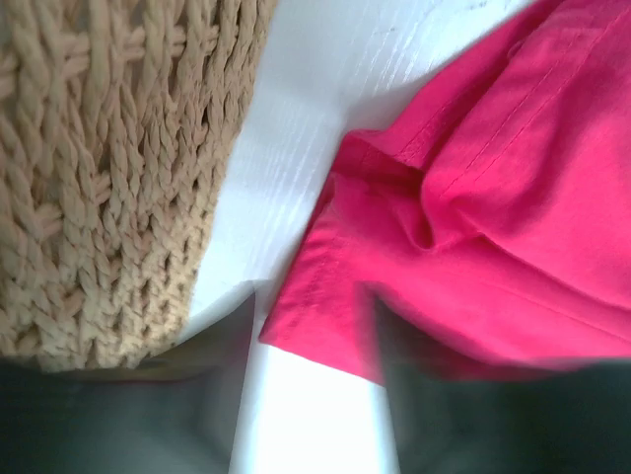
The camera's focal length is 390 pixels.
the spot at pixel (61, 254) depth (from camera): 8.3 cm
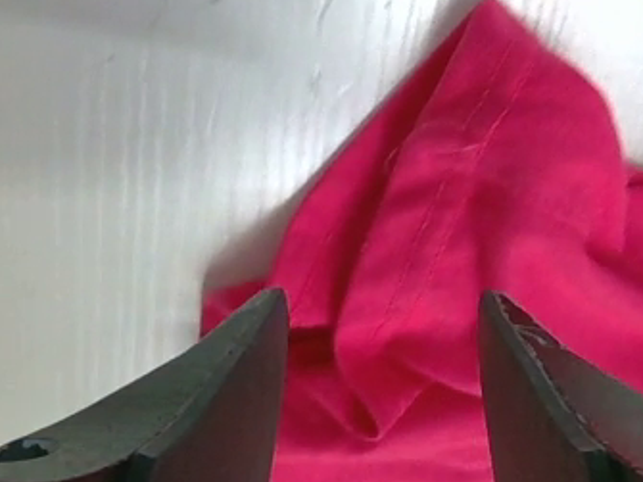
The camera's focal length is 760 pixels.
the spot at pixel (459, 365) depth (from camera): 22.0 cm
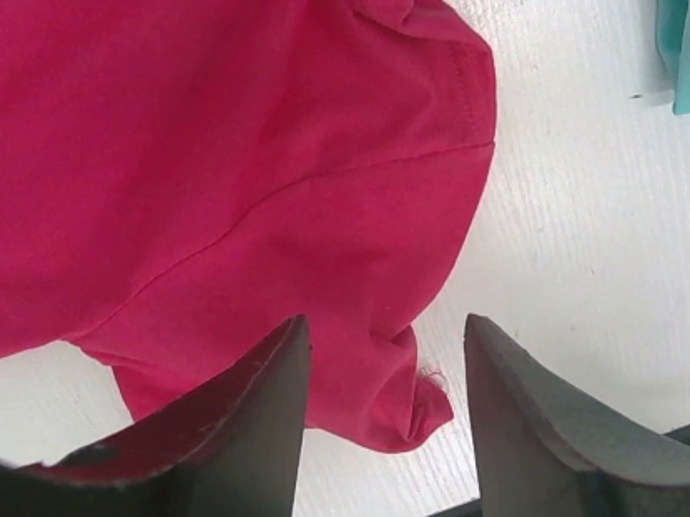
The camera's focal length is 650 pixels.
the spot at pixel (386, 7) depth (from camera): 22.4 cm
